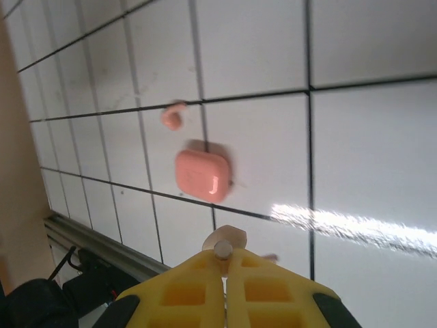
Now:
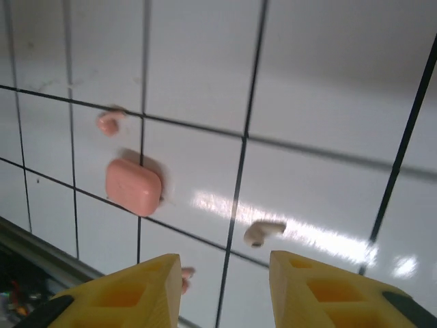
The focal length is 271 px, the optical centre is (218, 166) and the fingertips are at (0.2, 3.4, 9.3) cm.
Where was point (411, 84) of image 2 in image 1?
out of view
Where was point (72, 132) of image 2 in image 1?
[144, 137]
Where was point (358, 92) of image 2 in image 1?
out of view
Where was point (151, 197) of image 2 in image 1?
[219, 182]
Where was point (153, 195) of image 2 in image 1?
[221, 179]
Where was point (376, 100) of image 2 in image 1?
out of view
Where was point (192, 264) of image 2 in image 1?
[273, 251]
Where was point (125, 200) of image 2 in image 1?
[195, 190]
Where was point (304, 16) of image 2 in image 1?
out of view
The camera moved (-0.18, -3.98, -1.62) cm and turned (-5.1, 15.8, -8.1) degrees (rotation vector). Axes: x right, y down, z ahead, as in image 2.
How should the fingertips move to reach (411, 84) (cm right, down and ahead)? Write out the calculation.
In image 1: out of view, so can't triangulate
Estimated depth ≈ 15.0 cm
Right of the camera ≈ 10.9 cm
Down from the camera ≈ -4.6 cm
From the fingertips = (right, down, depth) − fingertips = (10.9, -4.6, 15.0) − (0.2, 3.4, 9.3) = (10.7, -8.0, 5.7) cm
Between the fingers? no
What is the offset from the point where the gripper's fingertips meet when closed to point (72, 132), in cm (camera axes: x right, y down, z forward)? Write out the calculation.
In image 1: (144, 137)
Lens distortion: small
Corrected for the turn = (144, 137) rotated by (5.1, -15.8, 8.1) degrees = (61, 90)
Shift in y = 90 − 132 = -42 px
Pixels from centre = 90 − 166 = -76 px
Depth = (focal length × move down − pixels from centre × move ahead) ÷ shift = (271 × (-3.98) − (-76) × (-1.62)) ÷ (-42) = (-1078.58 − 123.12) ÷ (-42) = -1201.7 ÷ (-42) = 28.6 cm
Right of the camera = (x − centre x) × depth ÷ focal length = (72 − 218) × 28.6 ÷ 271 = -15.4 cm
Down from the camera = (y − centre y) × depth ÷ focal length = (132 − 166) × 28.6 ÷ 271 = -3.6 cm
From the fingertips = (right, down, depth) − fingertips = (-15.4, -3.6, 28.6) − (0.2, 3.4, 9.3) = (-15.6, -7.0, 19.3) cm
Between the fingers? no
